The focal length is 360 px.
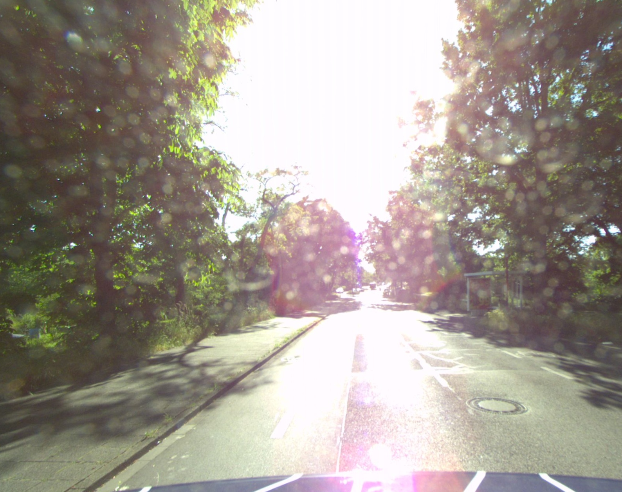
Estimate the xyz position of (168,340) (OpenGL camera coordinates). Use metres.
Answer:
(-3.90, -2.69, -10.37)

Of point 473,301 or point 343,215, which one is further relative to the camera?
point 343,215

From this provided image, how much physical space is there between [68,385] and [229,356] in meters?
3.44

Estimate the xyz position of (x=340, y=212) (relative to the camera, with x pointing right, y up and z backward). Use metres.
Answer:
(4.21, 4.16, -47.66)

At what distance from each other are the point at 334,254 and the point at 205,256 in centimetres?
3180

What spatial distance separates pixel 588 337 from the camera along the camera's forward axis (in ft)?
30.9

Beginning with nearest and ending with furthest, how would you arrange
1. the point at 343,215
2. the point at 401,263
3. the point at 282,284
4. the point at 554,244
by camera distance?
the point at 554,244 → the point at 282,284 → the point at 343,215 → the point at 401,263

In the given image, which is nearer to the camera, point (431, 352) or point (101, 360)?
point (101, 360)

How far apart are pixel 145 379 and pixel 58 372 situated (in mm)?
1354

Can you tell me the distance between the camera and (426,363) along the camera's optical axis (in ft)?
24.4

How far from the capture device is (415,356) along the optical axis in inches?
329

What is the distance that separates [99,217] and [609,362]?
12659 millimetres

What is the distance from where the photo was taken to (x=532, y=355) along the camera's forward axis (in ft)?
26.6

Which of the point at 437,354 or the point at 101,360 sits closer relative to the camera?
the point at 101,360

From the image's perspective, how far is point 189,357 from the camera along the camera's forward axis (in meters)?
8.98

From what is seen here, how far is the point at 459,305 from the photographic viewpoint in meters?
23.1

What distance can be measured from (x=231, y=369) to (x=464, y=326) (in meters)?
11.8

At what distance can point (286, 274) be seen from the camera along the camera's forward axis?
39.2 metres

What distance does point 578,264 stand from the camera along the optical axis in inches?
1132

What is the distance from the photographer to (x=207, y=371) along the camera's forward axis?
7.57m

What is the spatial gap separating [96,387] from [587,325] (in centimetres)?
1286

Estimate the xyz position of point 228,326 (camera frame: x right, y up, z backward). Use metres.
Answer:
(-3.09, -3.13, -14.02)

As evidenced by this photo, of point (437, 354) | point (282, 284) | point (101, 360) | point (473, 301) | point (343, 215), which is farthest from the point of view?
point (343, 215)
